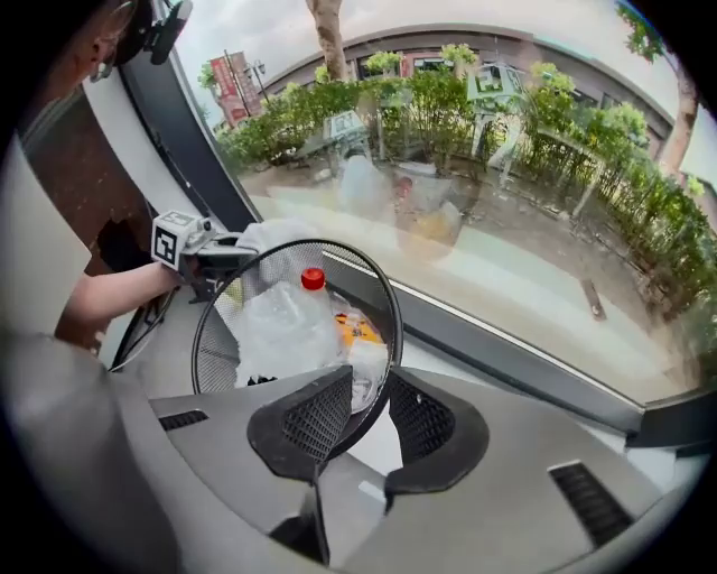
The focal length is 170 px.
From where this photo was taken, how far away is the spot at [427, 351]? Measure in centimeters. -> roughly 31.7 centimeters
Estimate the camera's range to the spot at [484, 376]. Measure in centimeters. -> roughly 26.5 centimeters
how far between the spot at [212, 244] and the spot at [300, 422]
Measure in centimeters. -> roughly 28.5 centimeters
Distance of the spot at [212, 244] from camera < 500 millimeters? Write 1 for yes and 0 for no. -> 1
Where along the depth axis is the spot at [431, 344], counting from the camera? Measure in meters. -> roughly 0.315 meters
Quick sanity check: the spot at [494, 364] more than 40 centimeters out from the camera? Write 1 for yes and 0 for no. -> 0
